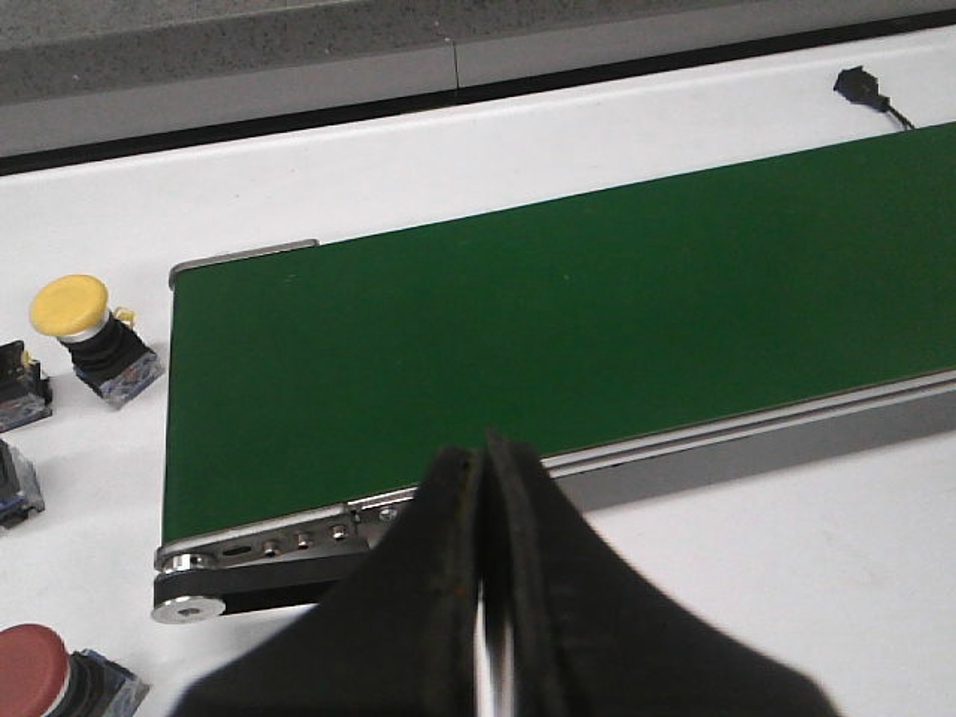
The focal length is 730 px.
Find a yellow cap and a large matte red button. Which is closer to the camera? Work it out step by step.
Yellow cap: pixel (67, 306), depth ≈ 36.9 cm
Large matte red button: pixel (35, 660), depth ≈ 26.9 cm
Compare the depths: 26.9 < 36.9
Answer: large matte red button
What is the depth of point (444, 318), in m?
0.360
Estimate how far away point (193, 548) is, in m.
0.297
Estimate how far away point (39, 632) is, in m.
0.276
